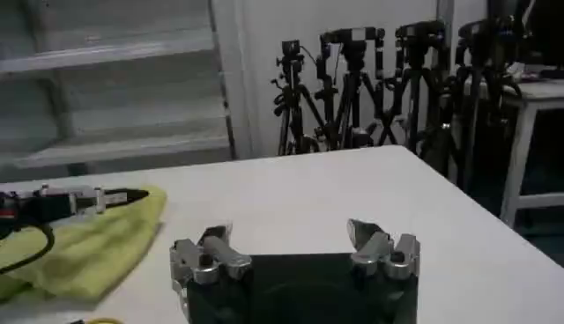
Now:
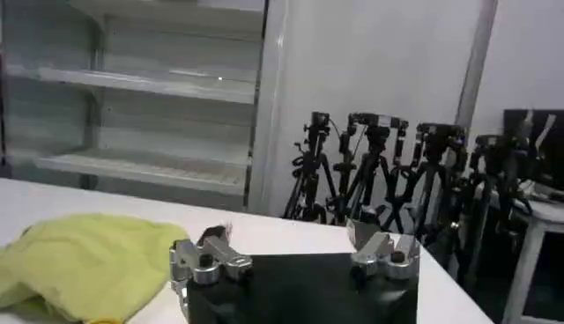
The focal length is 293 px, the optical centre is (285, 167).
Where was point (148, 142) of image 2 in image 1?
[123, 116]
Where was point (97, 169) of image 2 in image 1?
[81, 156]
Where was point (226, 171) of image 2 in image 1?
[207, 126]
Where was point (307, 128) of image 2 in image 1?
[279, 62]
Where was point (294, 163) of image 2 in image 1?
[276, 102]
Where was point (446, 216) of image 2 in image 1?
[437, 119]
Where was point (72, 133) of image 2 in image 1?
[45, 126]
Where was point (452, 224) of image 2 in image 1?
[443, 125]
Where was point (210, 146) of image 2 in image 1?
[187, 105]
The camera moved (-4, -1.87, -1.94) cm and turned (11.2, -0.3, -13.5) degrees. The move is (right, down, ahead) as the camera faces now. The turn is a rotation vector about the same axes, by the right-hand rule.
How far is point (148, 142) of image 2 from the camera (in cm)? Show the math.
Same point in image 1: (123, 116)
Lens distortion: small
Without the rotation = (123, 116) rotated by (-11.2, 0.3, 13.5) degrees = (139, 138)
Disparity in x = 139 - 148 = -9 px, too small to triangulate
Depth by eye ≈ 155.1 cm
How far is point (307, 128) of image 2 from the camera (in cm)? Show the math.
Same point in image 1: (279, 62)
Lens distortion: small
Without the rotation = (279, 62) rotated by (-11.2, 0.3, 13.5) degrees = (298, 124)
Disparity in x = 298 - 307 = -9 px, too small to triangulate
Depth by eye ≈ 132.0 cm
